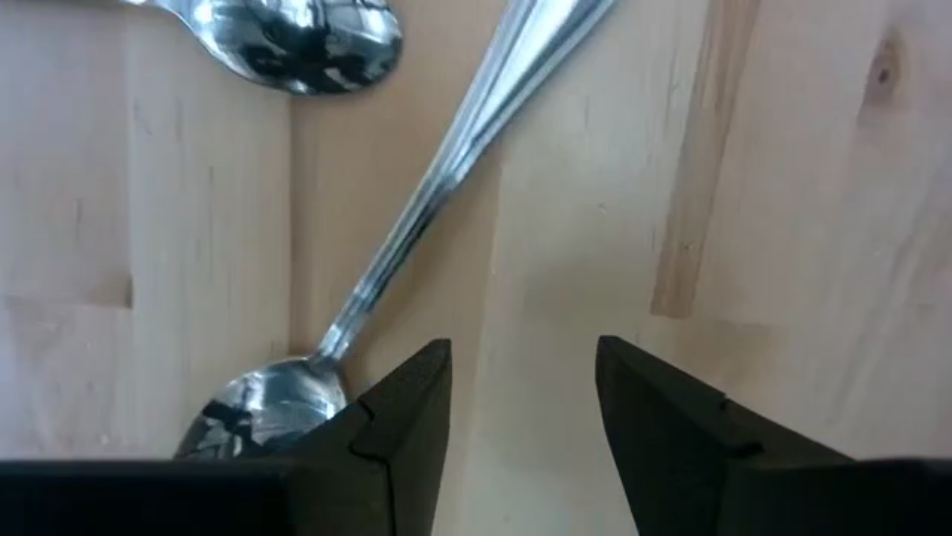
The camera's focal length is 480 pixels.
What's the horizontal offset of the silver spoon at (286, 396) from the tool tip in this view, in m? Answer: 0.057 m left
